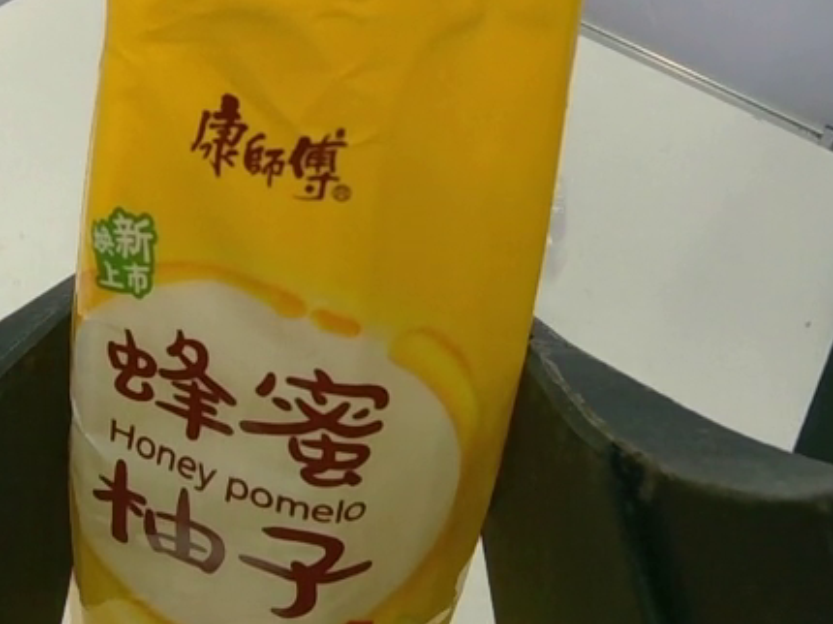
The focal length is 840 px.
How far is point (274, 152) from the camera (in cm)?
7.8
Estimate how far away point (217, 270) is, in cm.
8.1
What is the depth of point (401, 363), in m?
0.084
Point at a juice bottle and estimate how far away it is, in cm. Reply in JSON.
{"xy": [330, 225], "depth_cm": 8.0}
